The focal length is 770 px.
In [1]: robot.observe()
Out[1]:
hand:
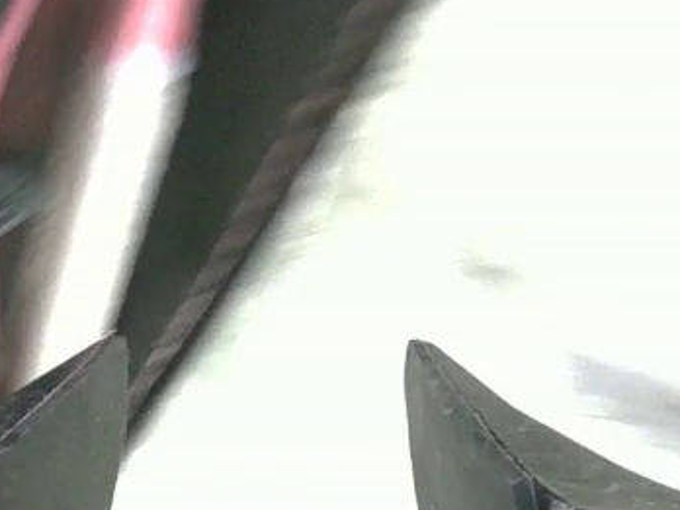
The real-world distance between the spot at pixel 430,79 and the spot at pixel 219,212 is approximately 78 mm.
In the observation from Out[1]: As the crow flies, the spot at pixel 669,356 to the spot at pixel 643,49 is 66 mm.
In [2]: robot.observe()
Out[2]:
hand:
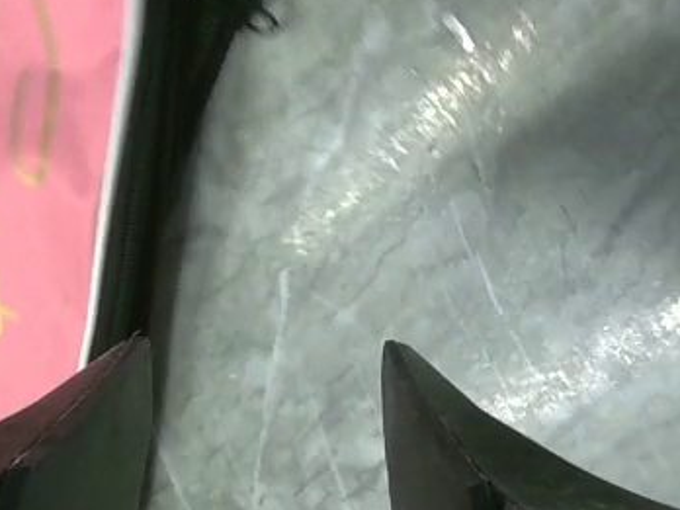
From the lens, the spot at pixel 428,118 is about 183 mm away.
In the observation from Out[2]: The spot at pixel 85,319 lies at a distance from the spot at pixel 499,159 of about 137 mm.
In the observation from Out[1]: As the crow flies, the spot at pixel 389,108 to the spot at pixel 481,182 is 31 mm.
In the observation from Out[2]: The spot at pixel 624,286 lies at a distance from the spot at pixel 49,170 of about 156 mm.
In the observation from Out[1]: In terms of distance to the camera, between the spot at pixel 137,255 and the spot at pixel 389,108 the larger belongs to the spot at pixel 137,255.
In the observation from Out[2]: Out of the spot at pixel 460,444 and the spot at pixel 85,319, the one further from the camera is the spot at pixel 85,319.
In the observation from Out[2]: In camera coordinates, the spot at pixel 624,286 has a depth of 175 mm.
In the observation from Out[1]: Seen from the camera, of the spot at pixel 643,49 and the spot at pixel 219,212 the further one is the spot at pixel 219,212.
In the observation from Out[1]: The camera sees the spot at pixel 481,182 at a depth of 188 mm.
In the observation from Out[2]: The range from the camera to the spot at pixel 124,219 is 218 mm.
